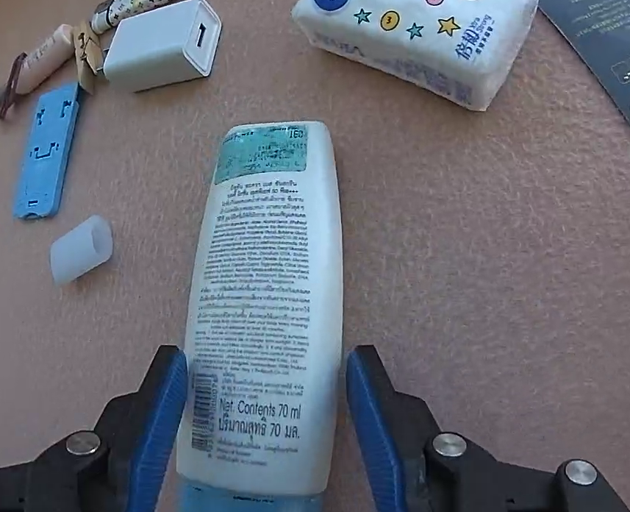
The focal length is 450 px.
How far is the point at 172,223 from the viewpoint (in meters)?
0.171

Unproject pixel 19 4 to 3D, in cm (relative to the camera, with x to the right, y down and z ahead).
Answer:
(-26.1, -22.9, 29.8)

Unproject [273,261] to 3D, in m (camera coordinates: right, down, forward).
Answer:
(-0.011, 0.002, 0.125)

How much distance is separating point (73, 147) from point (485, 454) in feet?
0.733

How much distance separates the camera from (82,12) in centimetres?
24.3

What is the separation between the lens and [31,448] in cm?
17.1

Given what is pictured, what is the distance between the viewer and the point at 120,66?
177mm

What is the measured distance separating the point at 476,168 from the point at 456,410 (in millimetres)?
74

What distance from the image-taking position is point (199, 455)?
0.113 m

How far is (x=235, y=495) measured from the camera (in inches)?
4.24

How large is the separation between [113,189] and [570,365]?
190mm

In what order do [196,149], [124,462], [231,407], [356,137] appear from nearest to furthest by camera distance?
[124,462] < [231,407] < [356,137] < [196,149]

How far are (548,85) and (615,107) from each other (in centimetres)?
2.5

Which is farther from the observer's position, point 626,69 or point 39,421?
point 39,421

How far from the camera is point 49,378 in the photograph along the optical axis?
0.576ft

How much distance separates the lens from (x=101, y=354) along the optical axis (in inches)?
6.61

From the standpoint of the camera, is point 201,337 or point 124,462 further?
point 201,337

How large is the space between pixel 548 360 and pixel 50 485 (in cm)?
12.5

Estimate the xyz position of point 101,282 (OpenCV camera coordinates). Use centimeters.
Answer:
(-9.0, 1.2, 17.7)

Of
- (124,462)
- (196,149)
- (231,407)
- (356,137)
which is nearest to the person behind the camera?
(124,462)

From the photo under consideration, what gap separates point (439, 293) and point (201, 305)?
2.76 inches

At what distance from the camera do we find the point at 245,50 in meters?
0.180
